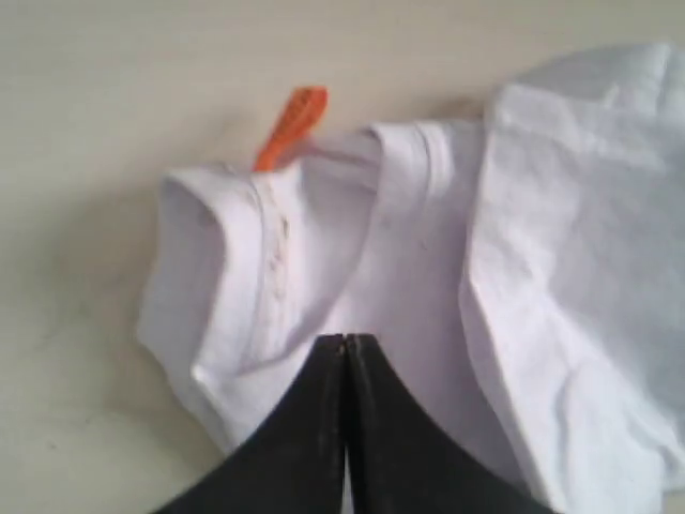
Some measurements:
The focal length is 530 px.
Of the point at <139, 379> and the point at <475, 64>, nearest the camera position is the point at <139, 379>.
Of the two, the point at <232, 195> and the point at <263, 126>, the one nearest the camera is the point at <232, 195>.
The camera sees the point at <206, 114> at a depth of 22.9 centimetres.
